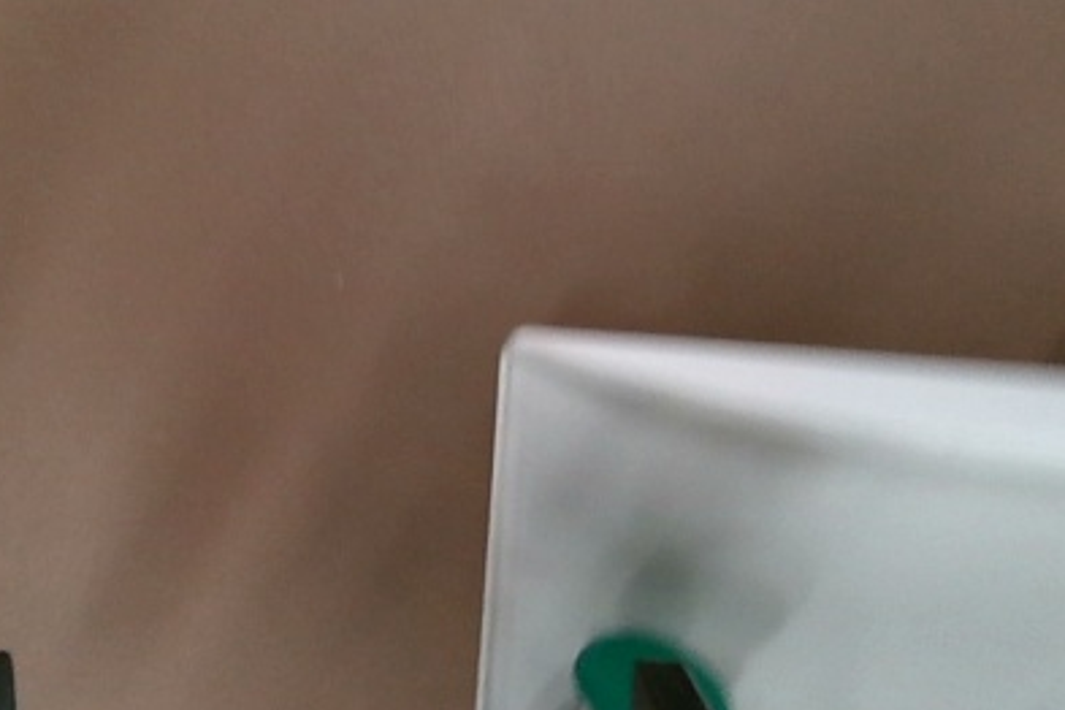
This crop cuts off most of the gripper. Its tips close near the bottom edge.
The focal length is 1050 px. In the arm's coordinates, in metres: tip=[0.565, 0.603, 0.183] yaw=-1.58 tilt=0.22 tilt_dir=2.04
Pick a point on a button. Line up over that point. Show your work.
Button: at (611, 665)
Spot straight below the gripper: (473, 368)
Offset right in the image ≈ 0.044 m
Offset up in the image ≈ -0.047 m
Image right, in the arm's axes = (cos(yaw), sin(yaw)) = (cos(-1.58), sin(-1.58)) = (-0.009, -1.000)
Image up, in the arm's axes = (-sin(yaw), cos(yaw)) = (1.000, -0.009)
Move = offset right × image right + offset up × image up = 0.044 × (-0.009, -1.000) + (-0.047) × (1.000, -0.009) = (-0.047, -0.044) m
Target = tip + move = (0.565, 0.603) + (-0.047, -0.044) = (0.518, 0.559) m
Distance to move = √((-0.047)² + (-0.044)²) = 0.064 m
Lined up already (within 0.02 m)? 0.064 ≥ 0.02, so no
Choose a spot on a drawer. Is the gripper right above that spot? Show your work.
Drawer: at (884, 546)
Spot straight below the gripper: (473, 368)
Offset right in the image ≈ 0.108 m
Offset up in the image ≈ -0.017 m
Image right, in the arm's axes = (cos(yaw), sin(yaw)) = (cos(-1.58), sin(-1.58)) = (-0.009, -1.000)
Image up, in the arm's axes = (-sin(yaw), cos(yaw)) = (1.000, -0.009)
Move = offset right × image right + offset up × image up = 0.108 × (-0.009, -1.000) + (-0.017) × (1.000, -0.009) = (-0.018, -0.108) m
Target = tip + move = (0.565, 0.603) + (-0.018, -0.108) = (0.547, 0.495) m
Distance to move = √((-0.018)² + (-0.108)²) = 0.109 m
Lined up (within 0.02 m)? 0.109 ≥ 0.02, so no
